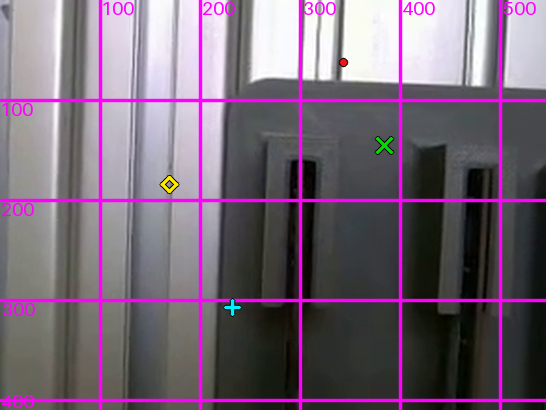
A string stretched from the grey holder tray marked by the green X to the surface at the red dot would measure 2 centimeters.
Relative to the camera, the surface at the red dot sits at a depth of 18 centimeters.
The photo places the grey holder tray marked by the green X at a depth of 17 centimeters.
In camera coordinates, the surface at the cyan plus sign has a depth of 17 centimeters.
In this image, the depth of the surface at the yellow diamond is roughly 18 centimeters.
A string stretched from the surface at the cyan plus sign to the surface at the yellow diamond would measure 3 centimeters.
